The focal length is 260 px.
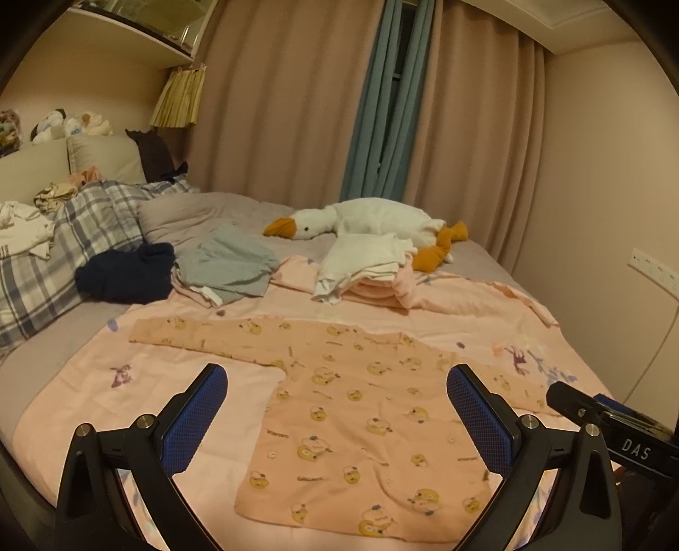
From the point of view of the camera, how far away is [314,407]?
378 mm

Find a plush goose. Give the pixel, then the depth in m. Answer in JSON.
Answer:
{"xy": [374, 221], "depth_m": 0.996}

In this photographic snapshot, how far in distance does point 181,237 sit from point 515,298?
121.8 cm

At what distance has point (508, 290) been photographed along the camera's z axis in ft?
2.616

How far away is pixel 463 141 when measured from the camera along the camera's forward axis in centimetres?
123.3

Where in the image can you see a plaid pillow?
(51, 263)

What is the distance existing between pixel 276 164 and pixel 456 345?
1.357 meters

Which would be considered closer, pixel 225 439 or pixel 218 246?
pixel 225 439

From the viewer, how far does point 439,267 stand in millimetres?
985

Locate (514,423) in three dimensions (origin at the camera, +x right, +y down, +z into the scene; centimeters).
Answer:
(5.6, 4.5, 6.1)

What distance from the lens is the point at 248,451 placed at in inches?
11.02

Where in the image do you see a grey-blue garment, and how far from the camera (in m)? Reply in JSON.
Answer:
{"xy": [229, 263], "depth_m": 0.670}

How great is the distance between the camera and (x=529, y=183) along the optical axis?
122.0 centimetres

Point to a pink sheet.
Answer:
[85, 394]

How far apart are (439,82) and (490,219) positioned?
922 mm

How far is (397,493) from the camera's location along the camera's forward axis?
0.254 metres

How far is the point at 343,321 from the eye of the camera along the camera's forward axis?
0.628 m

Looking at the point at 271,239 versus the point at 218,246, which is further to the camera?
the point at 271,239

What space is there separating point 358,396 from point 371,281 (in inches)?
13.42

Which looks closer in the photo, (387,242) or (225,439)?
(225,439)

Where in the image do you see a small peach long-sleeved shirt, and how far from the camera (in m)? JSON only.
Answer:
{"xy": [361, 428], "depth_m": 0.352}

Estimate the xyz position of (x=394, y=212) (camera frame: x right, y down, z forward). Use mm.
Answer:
(221, -307, 1022)
